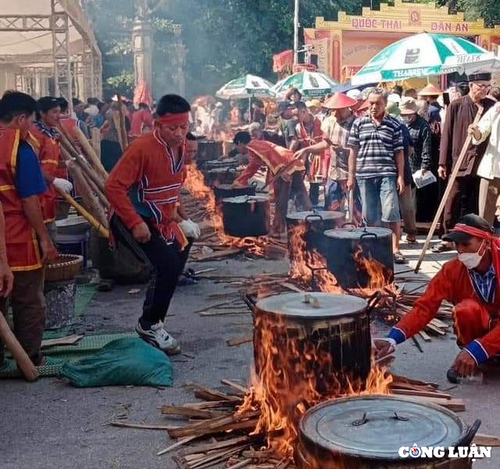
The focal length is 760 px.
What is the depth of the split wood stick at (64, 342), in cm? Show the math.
Edge pixels: (41, 343), (82, 338)
True size ≈ 35.0 cm
Size in pixels = √((82 − 41)² + (343 − 338)²) = 41 px
Distance = focal length × true size / size in pixels = 760 × 35.0 / 41 = 648.8 cm
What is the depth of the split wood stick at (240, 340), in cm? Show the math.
Edge pixels: (226, 343), (252, 337)
True size ≈ 21.1 cm
Size in pixels = √((252 − 226)² + (343 − 337)²) = 27 px
Distance = focal length × true size / size in pixels = 760 × 21.1 / 27 = 593.9 cm
